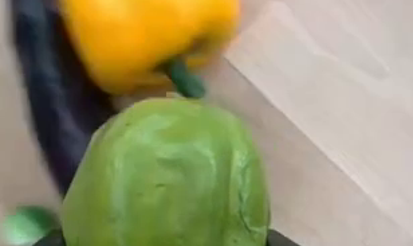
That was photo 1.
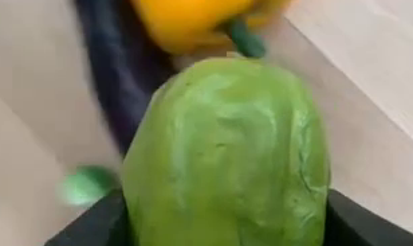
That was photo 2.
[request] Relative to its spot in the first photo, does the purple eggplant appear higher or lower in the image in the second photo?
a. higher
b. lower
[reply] a. higher
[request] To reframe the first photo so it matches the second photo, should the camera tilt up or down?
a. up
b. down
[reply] b. down
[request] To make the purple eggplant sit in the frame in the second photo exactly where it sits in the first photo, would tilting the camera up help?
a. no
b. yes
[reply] b. yes
